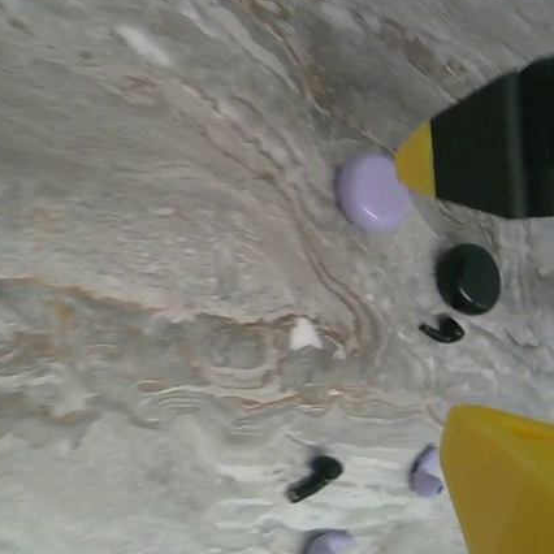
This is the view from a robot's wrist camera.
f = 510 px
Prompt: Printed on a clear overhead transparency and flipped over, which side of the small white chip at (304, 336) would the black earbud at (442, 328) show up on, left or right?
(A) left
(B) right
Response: (A)

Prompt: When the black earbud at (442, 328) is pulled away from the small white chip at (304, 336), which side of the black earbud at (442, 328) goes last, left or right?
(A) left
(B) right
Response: (A)

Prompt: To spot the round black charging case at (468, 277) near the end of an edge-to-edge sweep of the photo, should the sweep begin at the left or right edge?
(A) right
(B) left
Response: (B)

